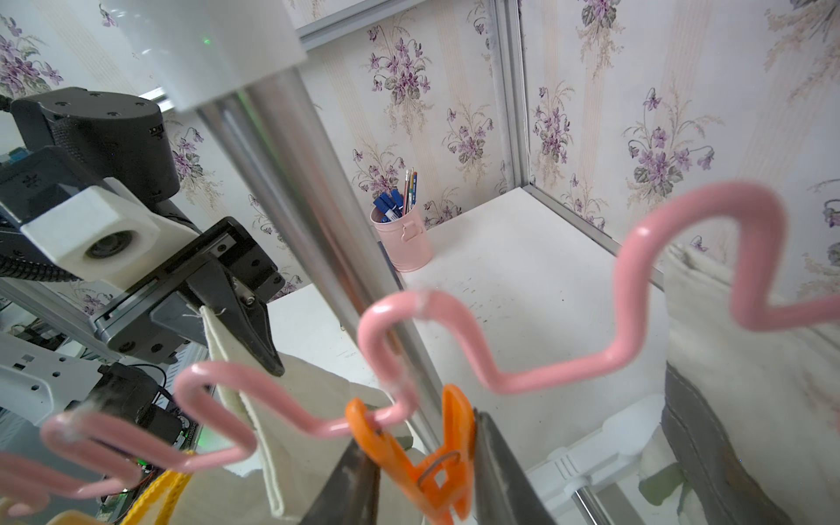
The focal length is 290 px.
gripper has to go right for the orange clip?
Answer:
Yes
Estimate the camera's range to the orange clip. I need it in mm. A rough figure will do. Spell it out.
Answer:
Eighty-seven millimetres
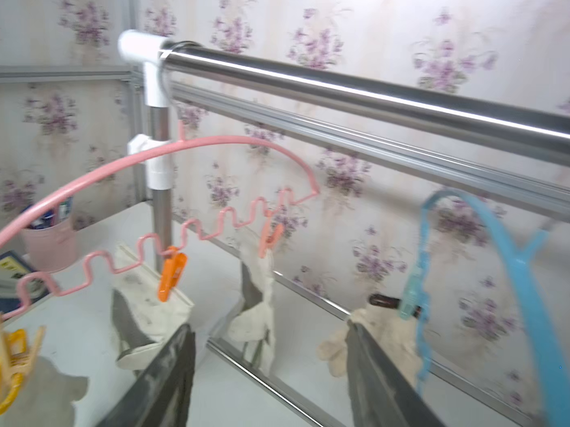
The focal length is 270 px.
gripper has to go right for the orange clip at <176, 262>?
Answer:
No
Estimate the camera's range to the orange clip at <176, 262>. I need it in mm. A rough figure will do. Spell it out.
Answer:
Three hundred twenty-six millimetres
